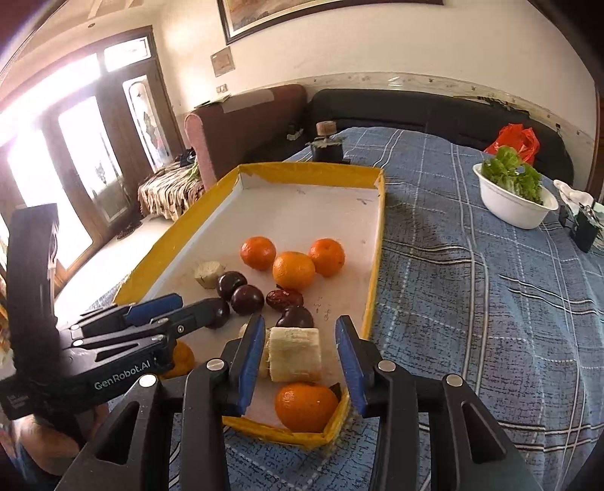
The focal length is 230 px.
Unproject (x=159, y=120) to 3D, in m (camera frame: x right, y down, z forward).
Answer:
(-1.795, -1.813, 2.196)

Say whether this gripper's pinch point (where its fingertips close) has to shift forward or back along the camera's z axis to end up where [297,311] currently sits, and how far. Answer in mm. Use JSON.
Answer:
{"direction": "forward", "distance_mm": 38}

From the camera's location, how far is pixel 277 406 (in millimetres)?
114

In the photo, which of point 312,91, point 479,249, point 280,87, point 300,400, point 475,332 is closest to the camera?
point 300,400

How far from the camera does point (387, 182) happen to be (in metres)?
0.324

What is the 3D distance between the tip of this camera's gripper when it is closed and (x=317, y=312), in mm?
63

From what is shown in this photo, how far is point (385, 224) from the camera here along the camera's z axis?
263mm

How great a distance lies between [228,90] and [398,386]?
2621 mm

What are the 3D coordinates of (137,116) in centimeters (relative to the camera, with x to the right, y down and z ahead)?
(-197.3, -177.6, 192.4)

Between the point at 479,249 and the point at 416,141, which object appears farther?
the point at 416,141

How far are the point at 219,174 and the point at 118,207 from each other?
195.6cm

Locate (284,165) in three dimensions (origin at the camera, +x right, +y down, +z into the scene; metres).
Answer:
(-0.022, -0.145, 0.332)

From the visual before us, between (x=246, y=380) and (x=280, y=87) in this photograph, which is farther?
(x=280, y=87)

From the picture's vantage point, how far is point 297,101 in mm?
1424

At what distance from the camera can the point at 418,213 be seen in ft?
0.811

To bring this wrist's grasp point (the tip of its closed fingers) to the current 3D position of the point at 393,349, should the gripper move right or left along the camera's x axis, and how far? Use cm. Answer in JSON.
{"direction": "right", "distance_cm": 7.0}

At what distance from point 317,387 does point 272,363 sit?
0.030 meters

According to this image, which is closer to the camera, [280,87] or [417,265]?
[417,265]

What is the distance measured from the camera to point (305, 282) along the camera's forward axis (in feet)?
0.632

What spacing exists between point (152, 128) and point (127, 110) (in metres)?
0.484

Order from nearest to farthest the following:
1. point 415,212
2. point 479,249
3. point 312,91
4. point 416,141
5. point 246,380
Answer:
1. point 246,380
2. point 479,249
3. point 415,212
4. point 416,141
5. point 312,91

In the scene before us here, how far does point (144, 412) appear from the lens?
48 millimetres

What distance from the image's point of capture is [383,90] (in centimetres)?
114.3

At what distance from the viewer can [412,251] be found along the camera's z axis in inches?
8.81

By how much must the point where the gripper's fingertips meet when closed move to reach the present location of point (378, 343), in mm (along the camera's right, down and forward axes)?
(59, 25, 30)

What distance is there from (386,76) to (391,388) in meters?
1.754

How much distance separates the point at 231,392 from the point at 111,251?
2705mm
